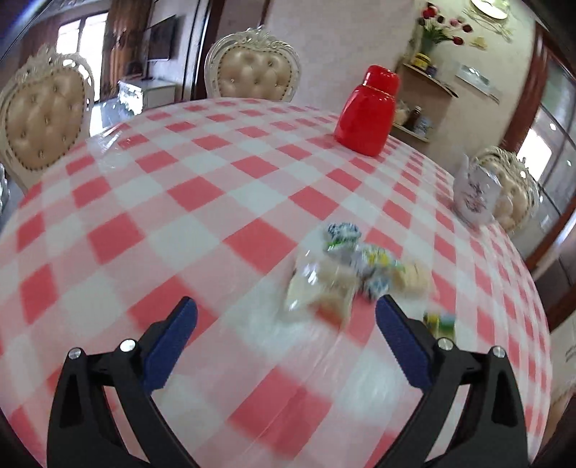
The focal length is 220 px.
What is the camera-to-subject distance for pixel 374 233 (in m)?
0.287

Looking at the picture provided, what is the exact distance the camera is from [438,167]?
72.0cm

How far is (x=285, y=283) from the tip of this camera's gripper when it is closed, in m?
0.068

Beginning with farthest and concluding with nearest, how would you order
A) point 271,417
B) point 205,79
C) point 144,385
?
1. point 205,79
2. point 271,417
3. point 144,385

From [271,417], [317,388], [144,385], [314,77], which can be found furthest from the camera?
[314,77]

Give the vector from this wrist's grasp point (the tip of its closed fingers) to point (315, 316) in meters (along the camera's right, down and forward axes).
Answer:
(0.024, 0.034, 0.051)

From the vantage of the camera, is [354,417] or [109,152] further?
[109,152]

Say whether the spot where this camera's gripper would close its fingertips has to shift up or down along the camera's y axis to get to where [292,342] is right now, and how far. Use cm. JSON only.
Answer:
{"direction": "down", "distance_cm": 4.8}

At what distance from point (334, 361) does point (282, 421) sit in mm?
64

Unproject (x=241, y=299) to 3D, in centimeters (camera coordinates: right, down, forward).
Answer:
(-3.8, 5.2, 17.6)

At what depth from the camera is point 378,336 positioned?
179mm

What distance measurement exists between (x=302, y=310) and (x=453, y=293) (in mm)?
231

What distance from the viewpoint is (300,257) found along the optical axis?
22.5 cm

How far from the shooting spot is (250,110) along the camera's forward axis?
0.561 metres

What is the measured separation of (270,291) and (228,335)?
0.179 ft

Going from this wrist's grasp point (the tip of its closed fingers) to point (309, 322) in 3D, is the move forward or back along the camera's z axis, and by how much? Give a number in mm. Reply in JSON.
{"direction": "forward", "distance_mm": 45}

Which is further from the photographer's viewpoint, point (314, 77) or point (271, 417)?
point (314, 77)

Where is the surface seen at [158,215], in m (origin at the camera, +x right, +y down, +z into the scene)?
(-0.140, -0.023, 0.215)

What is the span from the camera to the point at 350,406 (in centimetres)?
12.9

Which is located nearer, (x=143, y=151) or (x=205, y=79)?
(x=143, y=151)

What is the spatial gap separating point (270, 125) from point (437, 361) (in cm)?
54.2

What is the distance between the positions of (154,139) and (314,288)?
0.381 metres

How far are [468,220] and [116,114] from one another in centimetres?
425.3

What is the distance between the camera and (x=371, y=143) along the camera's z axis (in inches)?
19.08

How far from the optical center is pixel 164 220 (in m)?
0.212

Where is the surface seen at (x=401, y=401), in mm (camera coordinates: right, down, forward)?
(100, 144, 134)

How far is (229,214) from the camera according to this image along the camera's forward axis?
0.243 meters
